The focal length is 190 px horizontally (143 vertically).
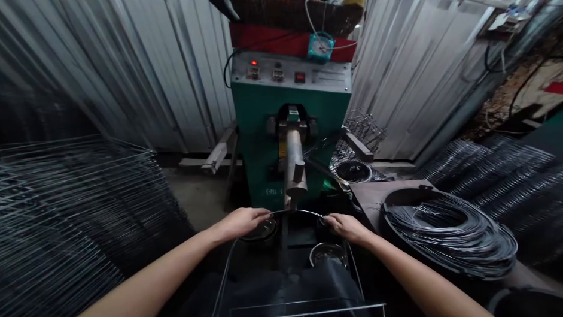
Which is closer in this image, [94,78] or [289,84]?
[289,84]

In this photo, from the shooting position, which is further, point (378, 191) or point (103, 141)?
point (378, 191)

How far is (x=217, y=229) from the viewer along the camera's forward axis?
0.337m

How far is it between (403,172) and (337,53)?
1.612 metres

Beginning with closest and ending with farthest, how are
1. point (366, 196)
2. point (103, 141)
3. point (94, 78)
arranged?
point (103, 141) → point (366, 196) → point (94, 78)

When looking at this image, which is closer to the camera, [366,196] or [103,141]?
[103,141]

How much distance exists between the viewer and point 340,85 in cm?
56.9

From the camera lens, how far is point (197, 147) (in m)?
1.522

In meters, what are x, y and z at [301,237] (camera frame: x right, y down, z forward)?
(0.117, 0.605, 1.051)

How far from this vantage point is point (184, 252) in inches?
11.54

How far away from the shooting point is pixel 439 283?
22.7 cm

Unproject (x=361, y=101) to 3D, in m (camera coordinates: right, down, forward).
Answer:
(0.524, -0.494, 1.197)

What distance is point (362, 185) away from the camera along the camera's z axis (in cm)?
85.4

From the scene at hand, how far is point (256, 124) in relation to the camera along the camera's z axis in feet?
2.148

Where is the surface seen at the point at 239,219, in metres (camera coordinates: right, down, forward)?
(-0.073, 0.149, 0.355)

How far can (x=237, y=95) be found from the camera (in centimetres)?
60.1

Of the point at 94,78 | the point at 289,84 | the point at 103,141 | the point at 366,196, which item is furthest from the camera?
the point at 94,78

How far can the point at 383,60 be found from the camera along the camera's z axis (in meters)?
1.017

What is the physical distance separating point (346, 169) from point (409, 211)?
67.5cm

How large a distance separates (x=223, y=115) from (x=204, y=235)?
1142mm

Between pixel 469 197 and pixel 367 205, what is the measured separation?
103.6 cm

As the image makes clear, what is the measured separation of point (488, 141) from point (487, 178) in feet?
1.417

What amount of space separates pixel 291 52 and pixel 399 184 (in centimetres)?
86.0
